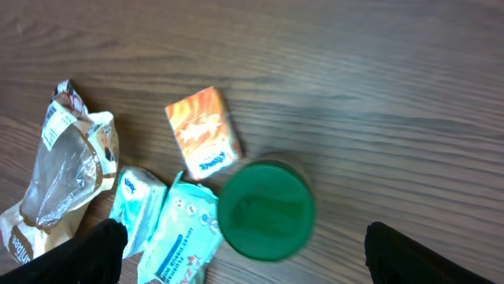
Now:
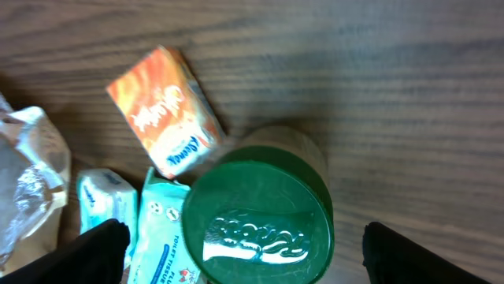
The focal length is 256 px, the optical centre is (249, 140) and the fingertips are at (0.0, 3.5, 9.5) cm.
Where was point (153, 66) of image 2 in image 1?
[203, 99]
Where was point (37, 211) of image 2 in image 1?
[88, 190]
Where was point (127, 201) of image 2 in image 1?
[159, 194]
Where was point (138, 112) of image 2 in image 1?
[185, 128]
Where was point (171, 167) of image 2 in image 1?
[200, 172]
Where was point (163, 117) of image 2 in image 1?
[203, 135]
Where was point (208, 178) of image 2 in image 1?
[235, 177]
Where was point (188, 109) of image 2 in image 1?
[223, 131]
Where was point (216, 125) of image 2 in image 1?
[239, 147]
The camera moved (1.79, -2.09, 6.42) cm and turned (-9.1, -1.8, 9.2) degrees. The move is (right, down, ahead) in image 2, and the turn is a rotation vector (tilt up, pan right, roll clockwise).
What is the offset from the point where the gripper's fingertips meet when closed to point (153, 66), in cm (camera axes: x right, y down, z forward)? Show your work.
Same point in image 1: (203, 99)
Lens distortion: small
With the camera's turn undone = (203, 99) rotated by (9.1, 1.8, -9.2) degrees = (200, 64)
Disparity in x = 200 − 153 = 47 px
Pixels from centre = 200 − 249 = -49 px
Depth = (focal length × move right − pixels from centre × move ahead) / disparity = (256 × 1.79 − (-49) × 6.42) / 47 = (458.24 − (-314.58)) / 47 = 772.82 / 47 = 16.4 cm
Right of the camera = (x − centre x) × depth / focal length = (153 − 249) × 16.4 / 256 = -6.1 cm
Down from the camera = (y − centre y) × depth / focal length = (66 − 140) × 16.4 / 256 = -4.7 cm
From the fingertips = (right, down, depth) − fingertips = (-6.1, -4.7, 16.4) − (0.0, 3.5, 9.5) = (-6.1, -8.2, 6.9) cm
Would the fingertips close on that exact spot? no
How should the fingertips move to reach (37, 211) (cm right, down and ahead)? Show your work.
Same point in image 1: (88, 190)
Lens distortion: small
With the camera's turn undone = (88, 190) rotated by (9.1, 1.8, -9.2) degrees = (109, 172)
Disparity in x = 109 − 37 = 72 px
Pixels from centre = 109 − 249 = -140 px
Depth = (focal length × move right − pixels from centre × move ahead) / disparity = (256 × 1.79 − (-140) × 6.42) / 72 = (458.24 − (-898.8)) / 72 = 1357.04 / 72 = 18.8 cm
Right of the camera ≈ -15.8 cm
Down from the camera ≈ 5.3 cm
From the fingertips = (right, down, depth) − fingertips = (-15.8, 5.3, 18.8) − (0.0, 3.5, 9.5) = (-15.8, 1.8, 9.3) cm
Would the fingertips close on that exact spot? no
